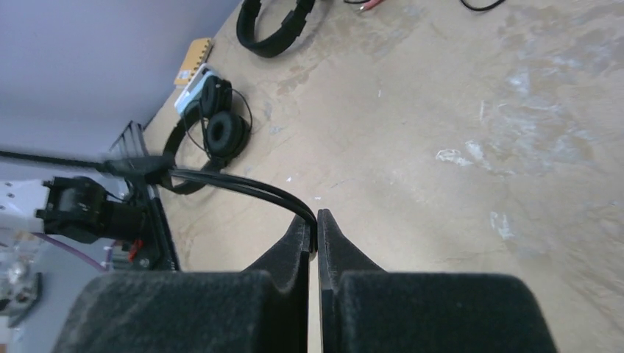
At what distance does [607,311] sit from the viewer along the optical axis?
0.691 ft

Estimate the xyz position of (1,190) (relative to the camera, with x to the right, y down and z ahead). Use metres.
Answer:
(-0.419, 0.011, 0.418)

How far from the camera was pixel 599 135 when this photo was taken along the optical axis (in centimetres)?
24.1

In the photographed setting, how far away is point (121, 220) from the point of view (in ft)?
1.712

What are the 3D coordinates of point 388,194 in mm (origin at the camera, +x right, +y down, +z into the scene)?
(71, 13, 326)

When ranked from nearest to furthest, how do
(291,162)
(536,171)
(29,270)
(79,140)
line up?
(536,171) < (291,162) < (79,140) < (29,270)

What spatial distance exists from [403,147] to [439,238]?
10.0cm

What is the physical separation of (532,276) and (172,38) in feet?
2.413

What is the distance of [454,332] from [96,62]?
0.793 metres

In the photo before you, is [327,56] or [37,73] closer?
[327,56]

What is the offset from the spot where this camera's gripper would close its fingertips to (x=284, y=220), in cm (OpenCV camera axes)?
(-4.0, 3.3, 24.5)

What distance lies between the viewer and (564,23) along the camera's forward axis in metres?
0.278

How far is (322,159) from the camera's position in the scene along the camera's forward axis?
38.8 centimetres

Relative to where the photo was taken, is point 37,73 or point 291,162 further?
point 37,73

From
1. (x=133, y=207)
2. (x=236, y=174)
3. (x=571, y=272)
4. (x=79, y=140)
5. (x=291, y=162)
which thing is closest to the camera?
(x=571, y=272)

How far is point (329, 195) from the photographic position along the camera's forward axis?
1.205ft

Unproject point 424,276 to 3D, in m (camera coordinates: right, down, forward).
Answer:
(0.011, 0.010, 0.034)

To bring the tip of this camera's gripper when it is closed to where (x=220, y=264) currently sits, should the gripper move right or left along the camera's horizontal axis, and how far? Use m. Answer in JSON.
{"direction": "left", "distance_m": 0.132}

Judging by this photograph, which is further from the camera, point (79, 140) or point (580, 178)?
point (79, 140)

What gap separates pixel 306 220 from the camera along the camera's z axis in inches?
4.86

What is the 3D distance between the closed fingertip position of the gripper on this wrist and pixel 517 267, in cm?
19.1

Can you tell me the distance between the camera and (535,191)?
254 mm

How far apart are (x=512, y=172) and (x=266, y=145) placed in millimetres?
306

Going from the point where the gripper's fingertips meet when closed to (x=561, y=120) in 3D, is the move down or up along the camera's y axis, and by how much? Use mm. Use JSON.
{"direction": "up", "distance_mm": 65}

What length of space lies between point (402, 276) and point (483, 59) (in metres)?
0.341

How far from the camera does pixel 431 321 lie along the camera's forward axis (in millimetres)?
31

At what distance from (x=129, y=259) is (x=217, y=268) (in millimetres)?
226
